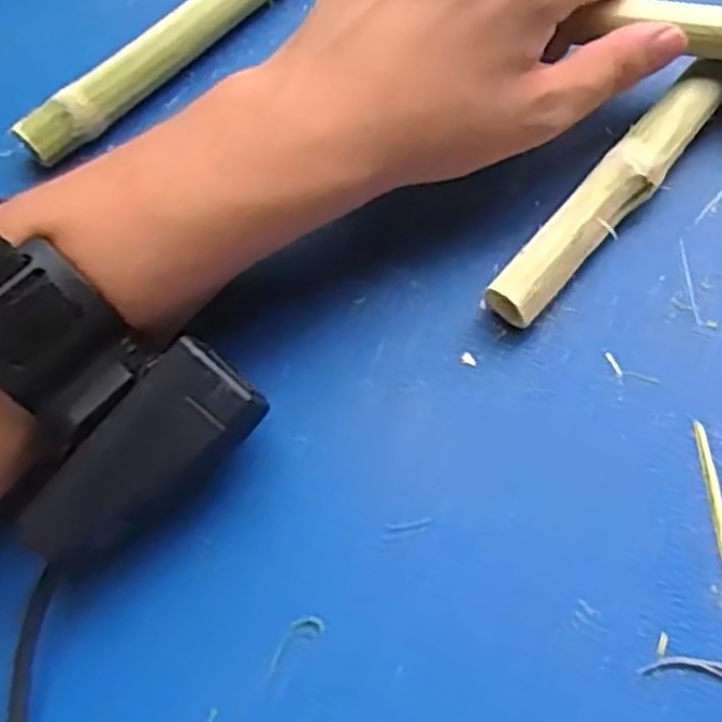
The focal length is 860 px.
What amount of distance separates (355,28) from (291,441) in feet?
0.450

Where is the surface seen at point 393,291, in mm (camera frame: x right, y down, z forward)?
(13, -26, 317)

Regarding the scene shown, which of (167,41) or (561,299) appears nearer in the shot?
(561,299)

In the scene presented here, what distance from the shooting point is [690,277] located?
0.965ft

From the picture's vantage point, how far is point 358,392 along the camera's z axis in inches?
11.92

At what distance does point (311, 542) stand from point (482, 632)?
0.059 m

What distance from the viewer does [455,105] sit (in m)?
0.267

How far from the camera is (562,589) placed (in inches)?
10.67

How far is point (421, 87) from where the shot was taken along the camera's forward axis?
0.265m

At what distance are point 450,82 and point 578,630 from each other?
0.171m

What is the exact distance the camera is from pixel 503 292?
0.287 meters

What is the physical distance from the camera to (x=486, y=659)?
0.885 ft

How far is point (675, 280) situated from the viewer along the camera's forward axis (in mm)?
295

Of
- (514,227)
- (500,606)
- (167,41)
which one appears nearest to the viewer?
(500,606)

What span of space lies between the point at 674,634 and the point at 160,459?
159mm

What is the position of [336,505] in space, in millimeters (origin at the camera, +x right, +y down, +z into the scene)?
(-6, 44, 290)

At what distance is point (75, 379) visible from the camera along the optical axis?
28.0 centimetres

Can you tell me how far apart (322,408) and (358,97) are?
10.5 centimetres

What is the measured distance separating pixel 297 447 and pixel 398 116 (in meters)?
0.113

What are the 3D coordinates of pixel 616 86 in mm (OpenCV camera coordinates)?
(90, -96, 282)

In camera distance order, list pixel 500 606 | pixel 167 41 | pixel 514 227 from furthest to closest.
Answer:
1. pixel 167 41
2. pixel 514 227
3. pixel 500 606
